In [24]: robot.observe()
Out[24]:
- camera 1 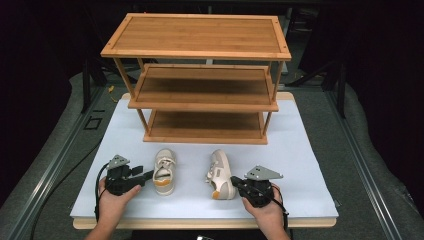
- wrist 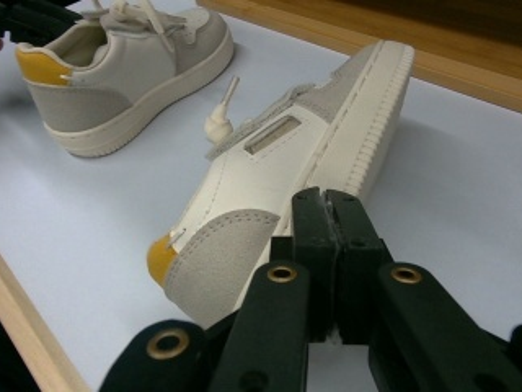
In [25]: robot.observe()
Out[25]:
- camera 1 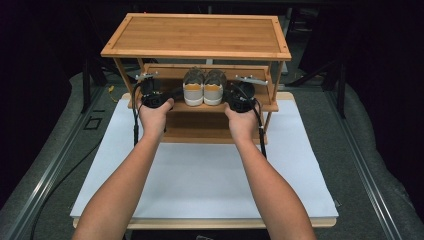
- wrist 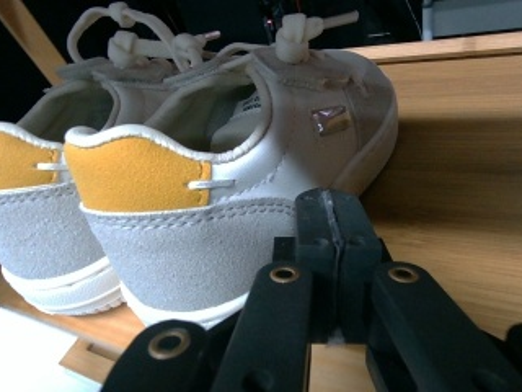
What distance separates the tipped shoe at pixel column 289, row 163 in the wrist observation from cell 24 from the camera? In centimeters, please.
about 12.2 cm
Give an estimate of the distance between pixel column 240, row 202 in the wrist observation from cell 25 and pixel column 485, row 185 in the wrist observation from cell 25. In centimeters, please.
about 10.3 cm
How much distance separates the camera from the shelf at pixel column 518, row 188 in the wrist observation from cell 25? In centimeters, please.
about 12.7 cm
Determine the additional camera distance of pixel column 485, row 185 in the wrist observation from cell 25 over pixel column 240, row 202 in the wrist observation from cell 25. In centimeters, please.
about 4.1 cm
